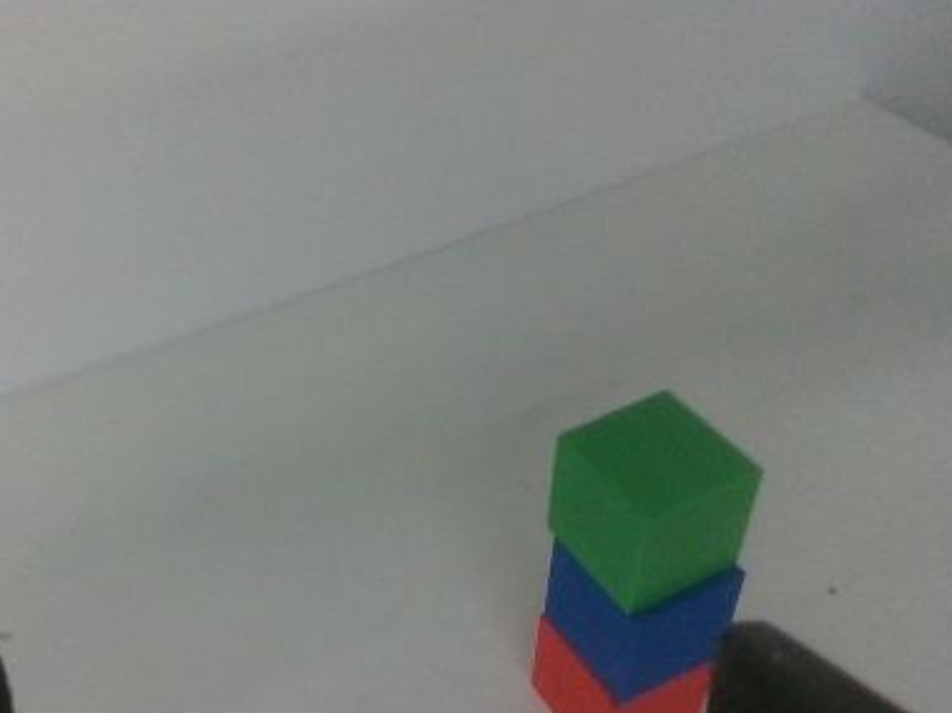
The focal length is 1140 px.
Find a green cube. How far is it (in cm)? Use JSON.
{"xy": [656, 485], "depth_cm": 38.6}
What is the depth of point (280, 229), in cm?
71.4
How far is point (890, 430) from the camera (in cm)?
61.0
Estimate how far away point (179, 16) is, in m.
0.603
